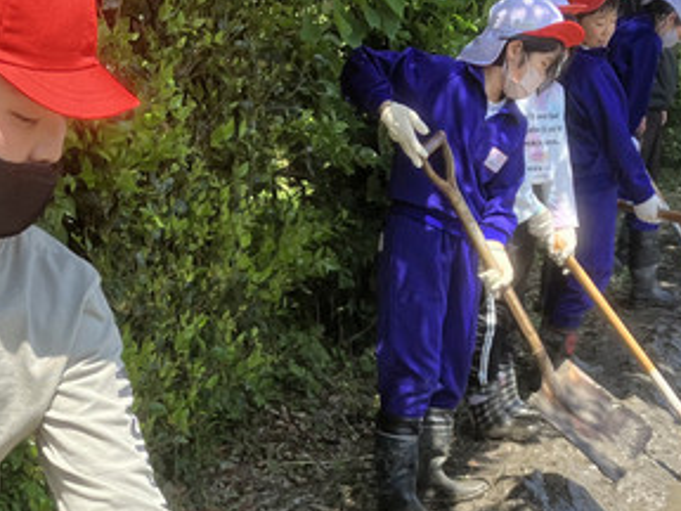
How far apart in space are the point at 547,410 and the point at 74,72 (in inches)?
167

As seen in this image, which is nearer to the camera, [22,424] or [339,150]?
[22,424]

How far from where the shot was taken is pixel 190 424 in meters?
5.01

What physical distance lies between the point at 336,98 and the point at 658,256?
429 cm

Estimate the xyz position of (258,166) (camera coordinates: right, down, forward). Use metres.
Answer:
(-0.33, -0.35, 5.24)

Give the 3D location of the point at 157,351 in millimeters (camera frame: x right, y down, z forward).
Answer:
(-656, 341, 4566)

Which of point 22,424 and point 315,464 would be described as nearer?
point 22,424

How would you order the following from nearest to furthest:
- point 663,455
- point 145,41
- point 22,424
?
point 22,424 → point 145,41 → point 663,455

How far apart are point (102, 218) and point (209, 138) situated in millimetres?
745

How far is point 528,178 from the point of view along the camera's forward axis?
244 inches

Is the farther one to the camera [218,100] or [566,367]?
[566,367]

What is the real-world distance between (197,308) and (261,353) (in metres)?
0.56

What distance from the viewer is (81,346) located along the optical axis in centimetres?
200

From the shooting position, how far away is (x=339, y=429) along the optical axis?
20.6 feet

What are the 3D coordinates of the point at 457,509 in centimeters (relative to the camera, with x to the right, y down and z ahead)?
(50, 109, 553)

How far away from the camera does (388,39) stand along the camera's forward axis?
20.3ft

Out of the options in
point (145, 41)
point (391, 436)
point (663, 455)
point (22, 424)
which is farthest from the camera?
point (663, 455)

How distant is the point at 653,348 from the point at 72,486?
6.61 m

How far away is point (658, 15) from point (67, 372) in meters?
7.00

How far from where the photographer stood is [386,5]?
5.98m

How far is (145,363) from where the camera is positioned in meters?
4.28

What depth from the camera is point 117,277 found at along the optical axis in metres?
4.24

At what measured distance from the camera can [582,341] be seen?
808 cm
